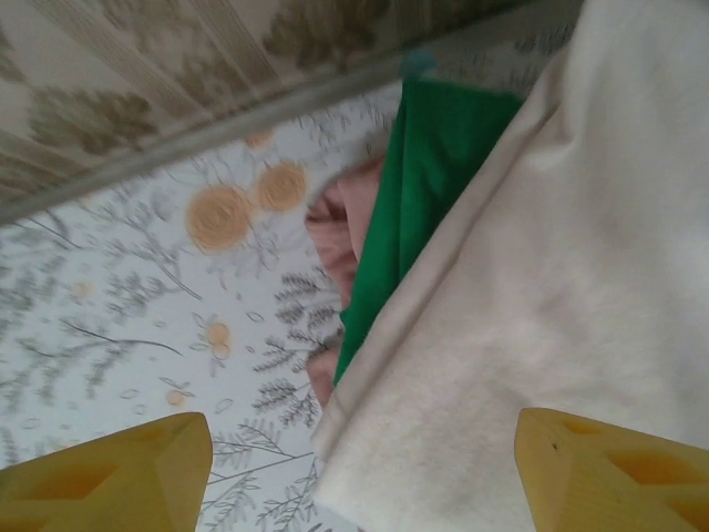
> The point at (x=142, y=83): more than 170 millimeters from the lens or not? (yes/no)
Yes.
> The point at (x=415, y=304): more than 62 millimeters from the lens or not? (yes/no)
Yes.
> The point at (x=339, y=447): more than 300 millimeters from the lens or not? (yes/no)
No.
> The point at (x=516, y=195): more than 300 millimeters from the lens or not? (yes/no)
No.
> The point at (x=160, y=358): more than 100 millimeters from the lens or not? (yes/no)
Yes.
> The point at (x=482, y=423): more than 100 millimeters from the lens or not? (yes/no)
Yes.
